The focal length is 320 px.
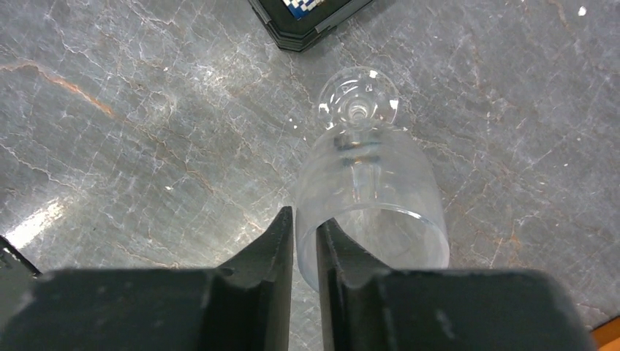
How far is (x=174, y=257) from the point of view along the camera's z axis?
1.031 feet

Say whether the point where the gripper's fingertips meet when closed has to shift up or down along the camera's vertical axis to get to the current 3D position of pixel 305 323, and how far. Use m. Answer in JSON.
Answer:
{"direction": "down", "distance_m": 0.141}

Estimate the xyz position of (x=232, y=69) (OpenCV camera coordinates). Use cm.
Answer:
(-6.6, -9.3, 27.3)

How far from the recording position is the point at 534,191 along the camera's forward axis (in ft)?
1.021

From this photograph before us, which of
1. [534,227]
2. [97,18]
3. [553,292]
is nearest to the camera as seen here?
[553,292]

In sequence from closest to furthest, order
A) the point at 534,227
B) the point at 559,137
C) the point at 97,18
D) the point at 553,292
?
the point at 553,292 → the point at 97,18 → the point at 559,137 → the point at 534,227

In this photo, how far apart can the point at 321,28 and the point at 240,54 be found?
0.279 ft

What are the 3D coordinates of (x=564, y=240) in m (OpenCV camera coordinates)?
(0.267, 0.066, 0.326)

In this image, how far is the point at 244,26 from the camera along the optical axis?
0.265 m

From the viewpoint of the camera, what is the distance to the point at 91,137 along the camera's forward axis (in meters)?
0.282

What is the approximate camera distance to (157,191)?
29.7 cm

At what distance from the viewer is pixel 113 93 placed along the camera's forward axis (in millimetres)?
274

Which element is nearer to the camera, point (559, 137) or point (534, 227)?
point (559, 137)

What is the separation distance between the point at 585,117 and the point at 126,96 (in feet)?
1.379

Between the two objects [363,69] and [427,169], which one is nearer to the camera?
[363,69]

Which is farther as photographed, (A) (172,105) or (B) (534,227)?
(B) (534,227)

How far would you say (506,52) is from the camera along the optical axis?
27.8 cm

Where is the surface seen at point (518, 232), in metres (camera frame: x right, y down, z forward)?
(0.216, 0.057, 0.322)

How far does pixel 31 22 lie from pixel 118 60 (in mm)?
72

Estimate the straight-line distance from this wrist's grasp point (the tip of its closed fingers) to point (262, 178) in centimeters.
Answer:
15.5

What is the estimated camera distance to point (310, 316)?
13.26 inches

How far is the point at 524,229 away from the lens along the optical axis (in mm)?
321

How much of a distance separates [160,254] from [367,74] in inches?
10.34

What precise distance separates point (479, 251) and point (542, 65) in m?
0.186

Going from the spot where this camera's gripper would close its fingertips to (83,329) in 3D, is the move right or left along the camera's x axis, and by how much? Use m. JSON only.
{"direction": "left", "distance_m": 0.020}

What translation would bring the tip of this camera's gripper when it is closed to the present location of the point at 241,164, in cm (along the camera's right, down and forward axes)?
(-6.0, -2.8, 14.4)

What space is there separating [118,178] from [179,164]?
0.194 feet
